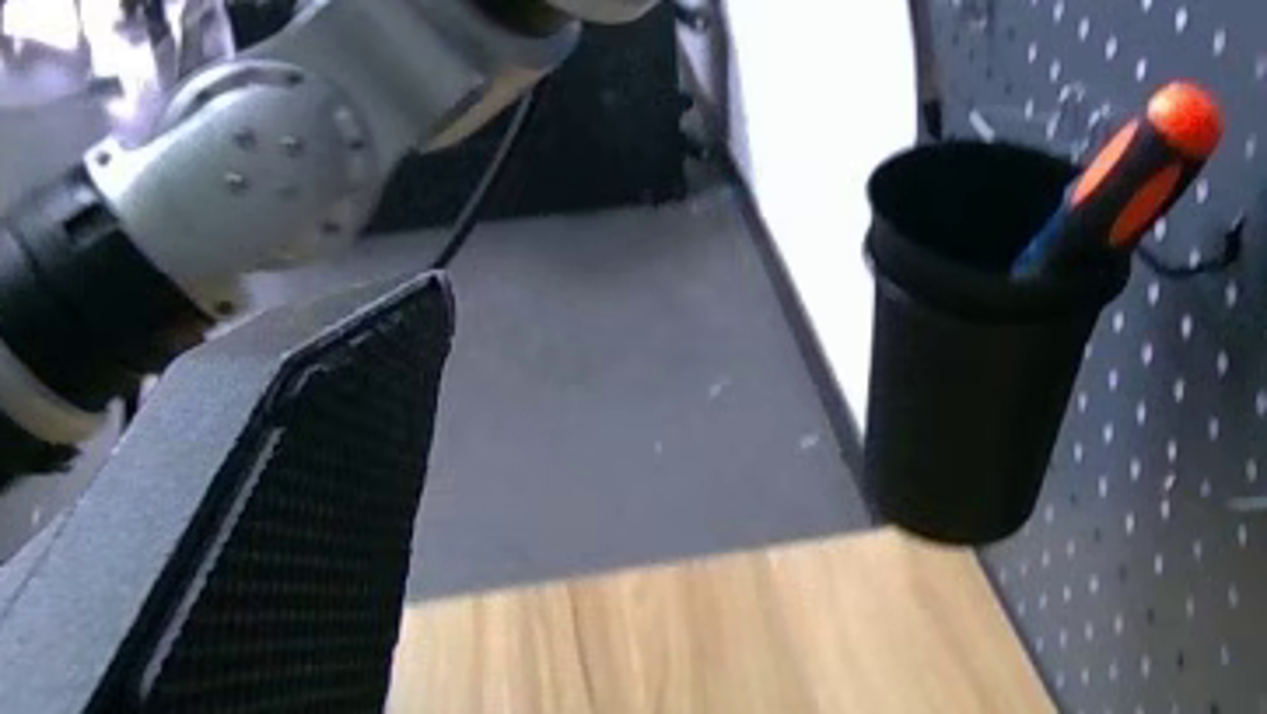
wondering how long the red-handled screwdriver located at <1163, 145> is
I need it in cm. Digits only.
6.7
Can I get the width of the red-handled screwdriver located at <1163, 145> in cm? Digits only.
2.4
